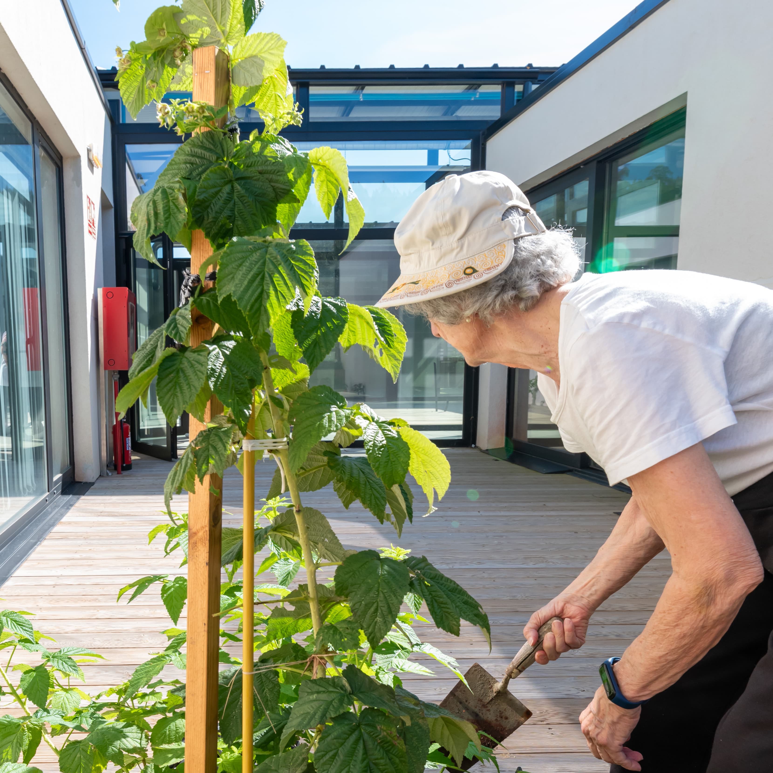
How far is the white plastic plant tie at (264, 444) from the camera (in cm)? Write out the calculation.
Endpoints: (241, 445), (288, 443)
Real span ≈ 6.5 cm
Apparent span = √((288 − 241)² + (445 − 443)²) = 47 px
Focal length ≈ 630 px
Distance = focal length × real span / apparent span = 630 × 6.5 / 47 = 87.1 cm
